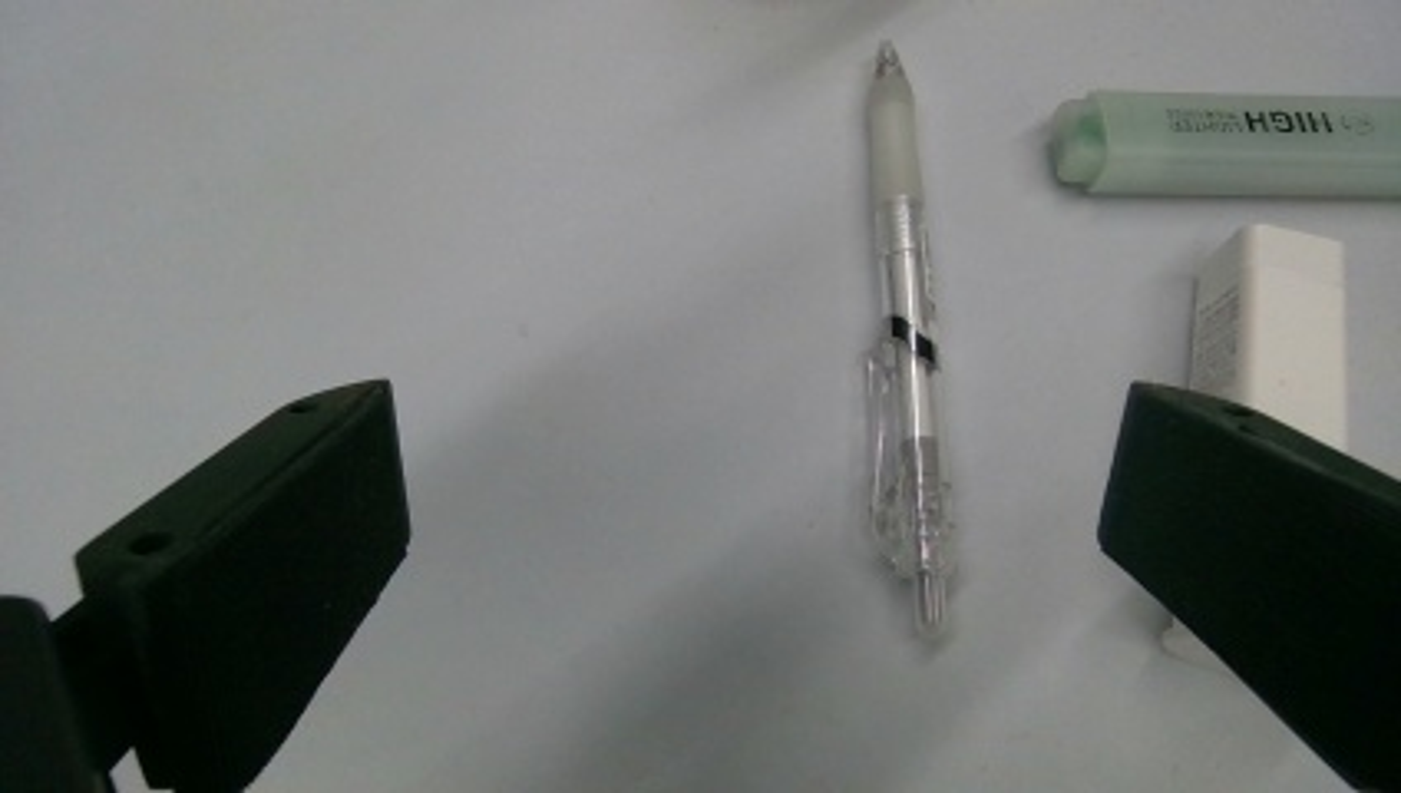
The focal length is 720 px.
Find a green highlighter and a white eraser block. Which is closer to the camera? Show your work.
Green highlighter: at (1141, 143), depth ≈ 16.7 cm
White eraser block: at (1270, 305), depth ≈ 14.2 cm
Compare the depths: 14.2 < 16.7
Closer to the camera: white eraser block
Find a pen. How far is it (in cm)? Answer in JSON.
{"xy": [913, 520], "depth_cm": 15.0}
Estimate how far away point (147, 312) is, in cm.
17.9
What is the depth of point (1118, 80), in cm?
19.2
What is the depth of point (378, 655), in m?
0.145
